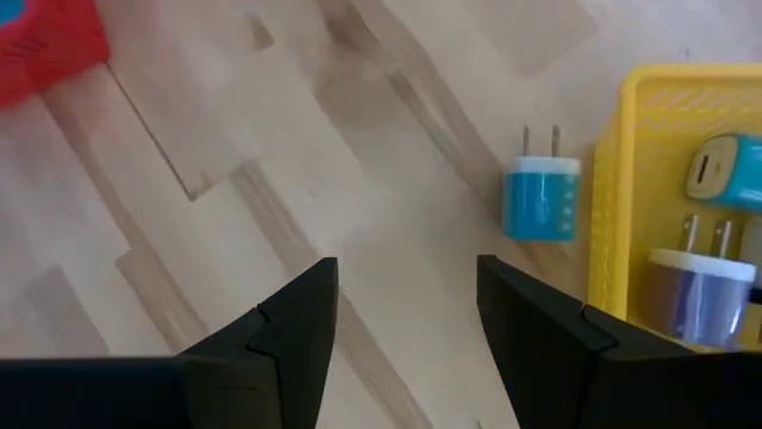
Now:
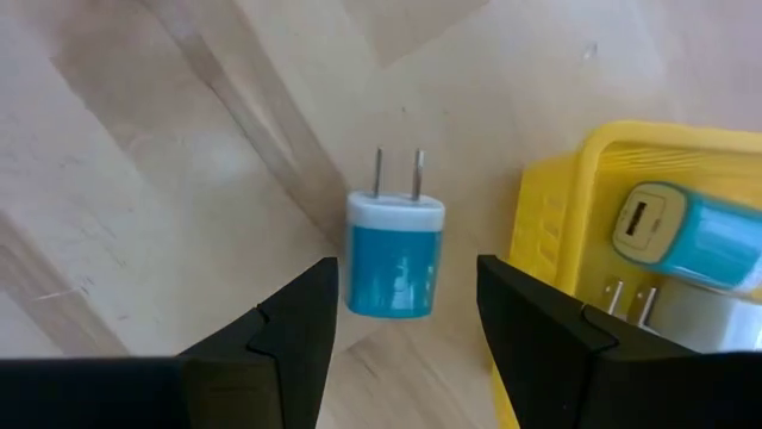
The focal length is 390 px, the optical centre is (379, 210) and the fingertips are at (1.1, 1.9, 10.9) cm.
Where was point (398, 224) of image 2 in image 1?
[545, 168]
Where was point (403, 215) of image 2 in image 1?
[548, 162]
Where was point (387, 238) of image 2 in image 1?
[538, 180]
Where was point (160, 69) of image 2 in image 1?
[374, 93]
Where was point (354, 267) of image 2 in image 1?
[512, 203]
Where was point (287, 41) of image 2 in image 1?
[456, 67]
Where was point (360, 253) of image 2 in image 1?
[517, 192]
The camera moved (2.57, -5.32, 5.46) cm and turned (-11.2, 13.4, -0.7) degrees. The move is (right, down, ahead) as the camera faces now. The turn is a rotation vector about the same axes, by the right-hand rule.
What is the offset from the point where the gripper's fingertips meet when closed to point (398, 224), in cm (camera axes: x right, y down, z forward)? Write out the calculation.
Same point in image 1: (545, 168)
Lens distortion: small
Corrected for the turn = (545, 168) rotated by (11.2, -13.4, 0.7) degrees = (450, 95)
Shift in y = 95 - 224 = -129 px
Pixels from centre = 95 - 210 = -115 px
Depth = (focal length × move down - pixels from centre × move ahead) / shift = (390 × (-5.32) - (-115) × 5.46) / (-129) = (-2074.8 - (-627.9)) / (-129) = -1446.9 / (-129) = 11.2 cm
Right of the camera = (x - centre x) × depth / focal length = (398 - 379) × 11.2 / 390 = 0.5 cm
Down from the camera = (y - centre y) × depth / focal length = (224 - 210) × 11.2 / 390 = 0.4 cm
From the fingertips = (right, down, depth) - fingertips = (0.5, 0.4, 11.2) - (1.1, 1.9, 10.9) = (-0.6, -1.5, 0.3) cm
Between the fingers? maybe
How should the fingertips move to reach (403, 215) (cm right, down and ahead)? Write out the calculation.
Same point in image 1: (548, 162)
Lens distortion: small
Corrected for the turn = (548, 162) rotated by (11.2, -13.4, 0.7) degrees = (453, 89)
Shift in y = 89 - 215 = -126 px
Pixels from centre = 89 - 210 = -121 px
Depth = (focal length × move down - pixels from centre × move ahead) / shift = (390 × (-5.32) - (-121) × 5.46) / (-126) = (-2074.8 - (-660.66)) / (-126) = -1414.14 / (-126) = 11.2 cm
Right of the camera = (x - centre x) × depth / focal length = (403 - 379) × 11.2 / 390 = 0.7 cm
Down from the camera = (y - centre y) × depth / focal length = (215 - 210) × 11.2 / 390 = 0.1 cm
From the fingertips = (right, down, depth) - fingertips = (0.7, 0.1, 11.2) - (1.1, 1.9, 10.9) = (-0.4, -1.8, 0.3) cm
Between the fingers? maybe
